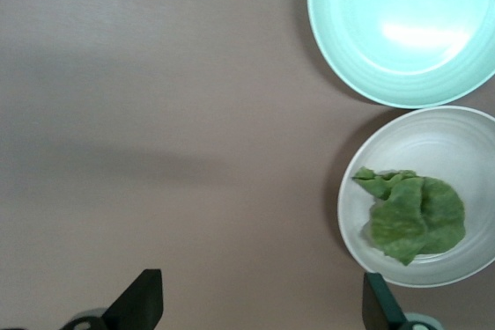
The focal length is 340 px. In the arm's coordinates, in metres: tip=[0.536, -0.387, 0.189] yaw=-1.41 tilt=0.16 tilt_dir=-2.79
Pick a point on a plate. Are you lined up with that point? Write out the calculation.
Plate: at (416, 23)
Going straight down, the gripper lands at: (268, 173)
Offset right in the image ≈ 0.141 m
Offset up in the image ≈ 0.143 m
Image right, in the arm's axes = (cos(yaw), sin(yaw)) = (cos(-1.41), sin(-1.41)) = (0.160, -0.987)
Image up, in the arm's axes = (-sin(yaw), cos(yaw)) = (0.987, 0.160)
Move = offset right × image right + offset up × image up = 0.141 × (0.160, -0.987) + 0.143 × (0.987, 0.160) = (0.164, -0.116) m
New position = tip + move = (0.536, -0.387) + (0.164, -0.116) = (0.700, -0.503) m
Distance to move = √(0.164² + (-0.116)²) = 0.201 m
Lined up (within 0.02 m)? 0.201 ≥ 0.02, so no
